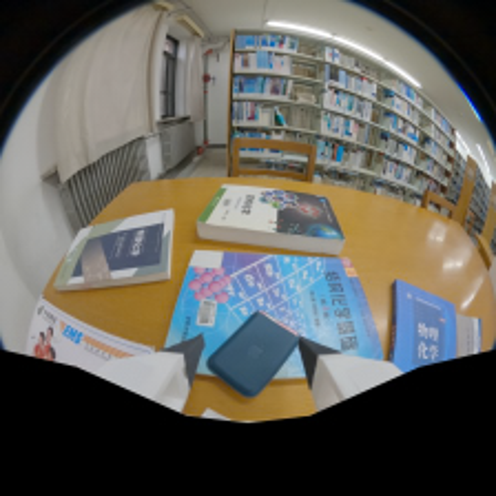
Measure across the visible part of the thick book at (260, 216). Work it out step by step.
Actual span ≈ 26.1 cm
Edges: (203, 209), (340, 226)
Span in the image = sqrt((340 - 203)^2 + (226 - 209)^2) = 138 px
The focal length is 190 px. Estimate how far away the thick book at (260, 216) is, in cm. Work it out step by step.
Distance = focal length * actual span / span in the image = 190 * 26.1 / 138 = 35.9 cm
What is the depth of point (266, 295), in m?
0.242
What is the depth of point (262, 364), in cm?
16.9
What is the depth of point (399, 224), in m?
0.435
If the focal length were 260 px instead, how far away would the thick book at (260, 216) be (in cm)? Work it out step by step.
Distance = focal length * actual span / span in the image = 260 * 26.1 / 138 = 49.2 cm
